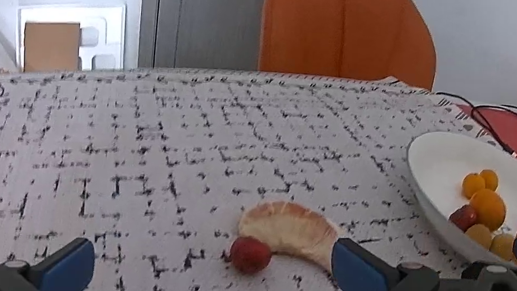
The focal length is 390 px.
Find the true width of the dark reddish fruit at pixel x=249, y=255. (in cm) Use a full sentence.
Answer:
From the image, the width of the dark reddish fruit at pixel x=249, y=255 is estimated at 2.5 centimetres.
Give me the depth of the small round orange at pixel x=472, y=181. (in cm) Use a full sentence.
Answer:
The depth of the small round orange at pixel x=472, y=181 is 32.1 centimetres.
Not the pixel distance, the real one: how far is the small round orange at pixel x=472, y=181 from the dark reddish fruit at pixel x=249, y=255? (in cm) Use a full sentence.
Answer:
Between the small round orange at pixel x=472, y=181 and the dark reddish fruit at pixel x=249, y=255, the distance is 25.0 centimetres.
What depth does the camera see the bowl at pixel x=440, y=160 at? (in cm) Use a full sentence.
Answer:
The bowl at pixel x=440, y=160 is at a depth of 34.7 centimetres.
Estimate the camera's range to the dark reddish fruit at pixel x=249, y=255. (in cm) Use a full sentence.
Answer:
The estimated depth of the dark reddish fruit at pixel x=249, y=255 from the camera is 22.8 centimetres.
